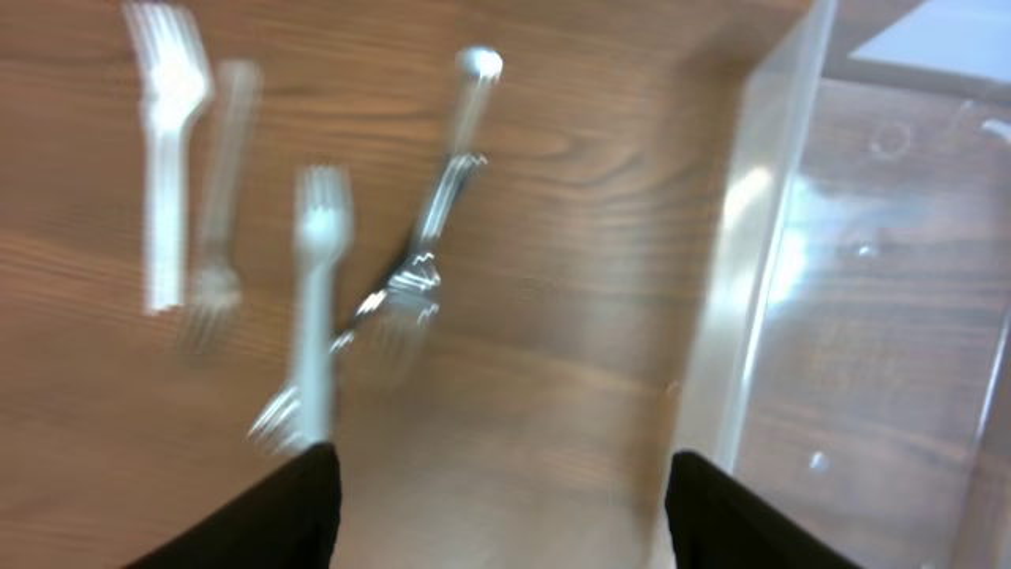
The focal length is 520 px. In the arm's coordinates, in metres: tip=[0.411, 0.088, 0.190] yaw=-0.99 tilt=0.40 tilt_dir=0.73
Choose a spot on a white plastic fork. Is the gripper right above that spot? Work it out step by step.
White plastic fork: pixel (177, 97)
Spot straight below the gripper: (527, 325)
Gap right in the picture ~ -0.207 m
Gap up in the picture ~ 0.130 m
Picture right, in the arm's axes = (cos(yaw), sin(yaw)) = (cos(-0.99), sin(-0.99)) = (0.549, -0.836)
Picture up, in the arm's axes = (-sin(yaw), cos(yaw)) = (0.836, 0.549)
Move = gap right * picture right + gap up * picture up = -0.207 * (0.549, -0.836) + 0.130 * (0.836, 0.549) = (-0.005, 0.244) m
Target = tip + move = (0.411, 0.088) + (-0.005, 0.244) = (0.406, 0.332) m
Length of the move = sqrt((-0.005)**2 + 0.244**2) = 0.244 m
Lined up (within 0.02 m)? 0.244 >= 0.02, so no
